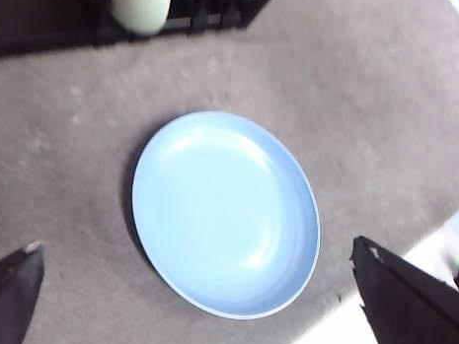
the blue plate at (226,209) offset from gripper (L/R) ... 3 cm to the right
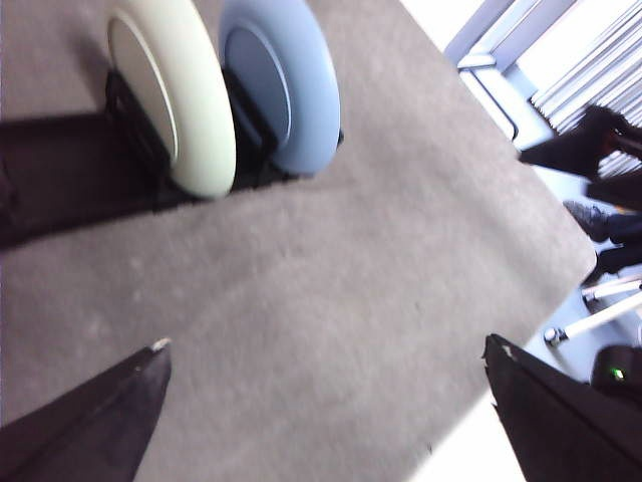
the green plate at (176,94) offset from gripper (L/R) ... 11 cm to the left
